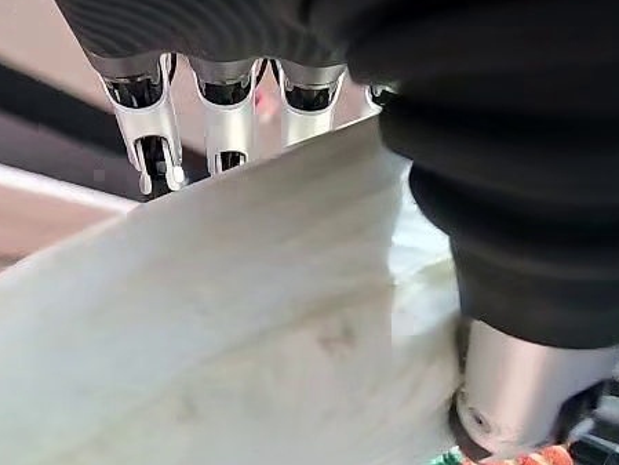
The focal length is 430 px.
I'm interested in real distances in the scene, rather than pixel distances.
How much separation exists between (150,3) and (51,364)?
0.240ft

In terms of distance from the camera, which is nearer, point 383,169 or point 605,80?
point 605,80

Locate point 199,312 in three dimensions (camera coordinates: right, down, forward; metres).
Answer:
(-0.025, 0.018, 0.094)

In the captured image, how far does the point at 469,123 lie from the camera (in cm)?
6.0

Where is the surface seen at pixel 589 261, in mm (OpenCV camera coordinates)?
(37, 4, 63)

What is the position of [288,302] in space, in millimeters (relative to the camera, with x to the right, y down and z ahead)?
(-5, 16, 94)

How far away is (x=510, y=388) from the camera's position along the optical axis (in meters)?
0.082

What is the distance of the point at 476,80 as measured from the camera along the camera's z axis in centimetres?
5.6

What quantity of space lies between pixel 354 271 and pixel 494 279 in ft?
0.105

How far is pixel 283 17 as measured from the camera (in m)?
0.068

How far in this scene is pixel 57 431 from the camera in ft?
0.272

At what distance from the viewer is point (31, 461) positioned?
8.1 centimetres

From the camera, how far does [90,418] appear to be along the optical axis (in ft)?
0.275

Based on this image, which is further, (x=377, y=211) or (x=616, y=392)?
(x=616, y=392)

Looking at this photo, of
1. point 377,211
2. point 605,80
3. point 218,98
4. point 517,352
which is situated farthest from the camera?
point 218,98

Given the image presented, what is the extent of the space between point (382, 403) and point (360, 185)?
1.97 inches

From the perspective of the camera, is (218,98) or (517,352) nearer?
(517,352)

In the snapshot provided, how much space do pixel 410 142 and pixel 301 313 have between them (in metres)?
0.042

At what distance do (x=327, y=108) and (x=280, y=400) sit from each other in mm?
93

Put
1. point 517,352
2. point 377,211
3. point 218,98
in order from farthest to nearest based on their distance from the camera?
1. point 218,98
2. point 377,211
3. point 517,352

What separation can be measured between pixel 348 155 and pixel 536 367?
6.2 centimetres

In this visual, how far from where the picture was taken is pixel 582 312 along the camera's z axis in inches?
2.70

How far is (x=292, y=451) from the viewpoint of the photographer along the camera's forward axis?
89mm
